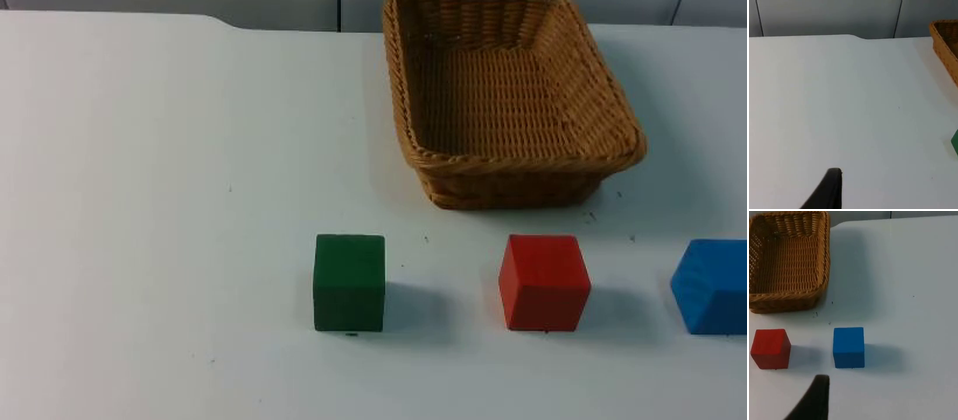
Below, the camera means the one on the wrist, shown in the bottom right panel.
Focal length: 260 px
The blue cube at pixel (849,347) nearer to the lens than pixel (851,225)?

yes

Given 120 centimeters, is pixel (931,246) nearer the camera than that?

yes

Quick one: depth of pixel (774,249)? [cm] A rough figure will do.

Roughly 66 centimeters.

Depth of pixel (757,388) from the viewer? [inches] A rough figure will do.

Roughly 17 inches.

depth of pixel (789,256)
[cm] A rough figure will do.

It's roughly 63 centimeters from the lens.

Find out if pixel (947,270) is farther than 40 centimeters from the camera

yes

